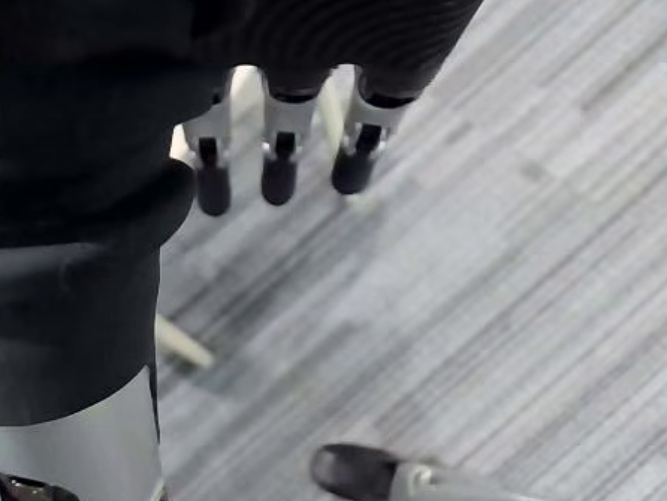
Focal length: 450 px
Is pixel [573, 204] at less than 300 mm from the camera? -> no
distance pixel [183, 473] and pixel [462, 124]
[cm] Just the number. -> 65.8
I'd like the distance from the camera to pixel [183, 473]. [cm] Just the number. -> 61.6
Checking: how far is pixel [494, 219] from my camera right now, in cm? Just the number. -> 66.6
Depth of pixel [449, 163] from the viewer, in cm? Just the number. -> 70.7
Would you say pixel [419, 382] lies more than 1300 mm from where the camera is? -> no
